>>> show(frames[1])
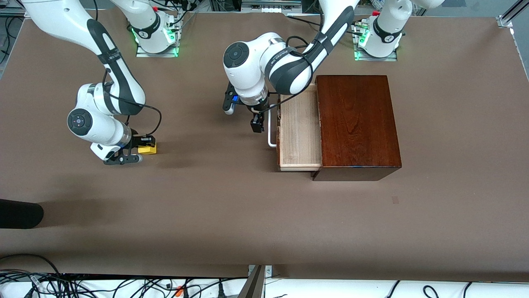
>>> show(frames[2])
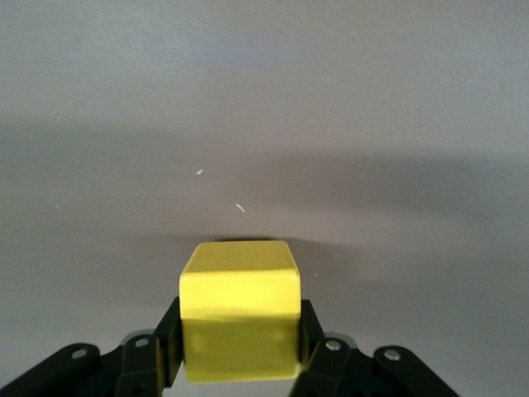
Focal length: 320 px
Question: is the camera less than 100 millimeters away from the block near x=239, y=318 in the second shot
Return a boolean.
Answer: False

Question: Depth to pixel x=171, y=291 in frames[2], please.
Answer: 202 millimeters

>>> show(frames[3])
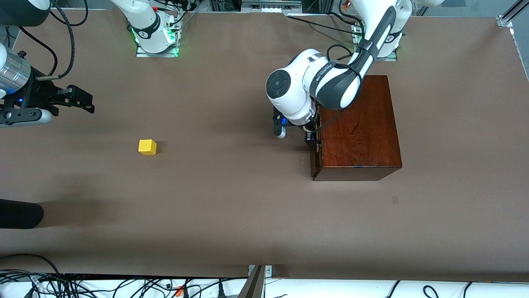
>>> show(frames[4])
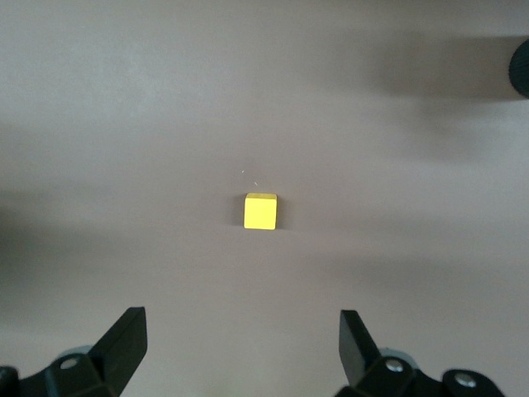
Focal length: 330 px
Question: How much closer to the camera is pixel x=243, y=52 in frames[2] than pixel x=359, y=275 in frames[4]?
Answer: 425 millimeters

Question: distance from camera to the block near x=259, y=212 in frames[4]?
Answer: 516 millimeters

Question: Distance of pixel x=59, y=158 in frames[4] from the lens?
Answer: 568 millimeters

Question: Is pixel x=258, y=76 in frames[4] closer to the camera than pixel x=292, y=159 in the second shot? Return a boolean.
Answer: False

